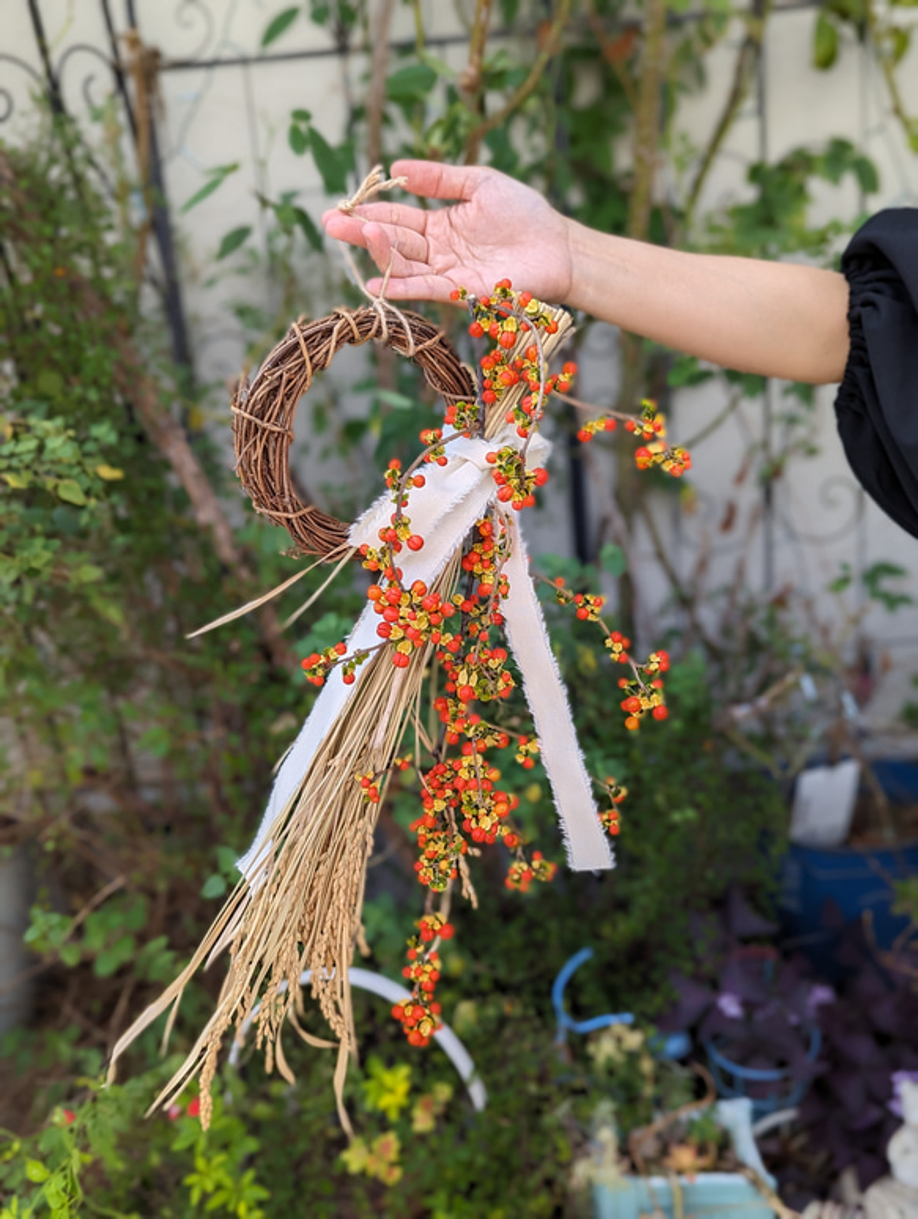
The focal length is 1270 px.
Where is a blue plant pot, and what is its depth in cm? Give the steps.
Location: (761, 1079)
Opposite edges: (714, 1079), (808, 1078)
Apparent size = sqrt((808 - 714)**2 + (1079 - 1078)**2) = 94 px
Real size ~ 10.7 cm
Depth = focal length * real size / apparent size = 1270 * 10.7 / 94 = 144.6 cm
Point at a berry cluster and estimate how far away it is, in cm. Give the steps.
Location: (473, 633)
Opposite edges: (422, 1043), (523, 293)
Apparent size = sqrt((523 - 422)**2 + (1043 - 293)**2) = 757 px
Real size ~ 49.8 cm
Depth = focal length * real size / apparent size = 1270 * 49.8 / 757 = 83.5 cm
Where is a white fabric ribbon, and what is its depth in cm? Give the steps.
Location: (525, 640)
Opposite edges: (449, 444), (575, 870)
Apparent size = sqrt((575 - 449)**2 + (870 - 444)**2) = 444 px
Real size ~ 30.1 cm
Depth = focal length * real size / apparent size = 1270 * 30.1 / 444 = 86.1 cm
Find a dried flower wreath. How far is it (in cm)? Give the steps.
Location: (396, 671)
Opposite edges: (345, 1125), (503, 281)
Apparent size = sqrt((503 - 345)**2 + (1125 - 281)**2) = 859 px
Real size ~ 57.4 cm
Depth = focal length * real size / apparent size = 1270 * 57.4 / 859 = 84.9 cm
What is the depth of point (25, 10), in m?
1.524
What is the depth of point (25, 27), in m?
1.529
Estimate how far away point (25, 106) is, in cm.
148.3
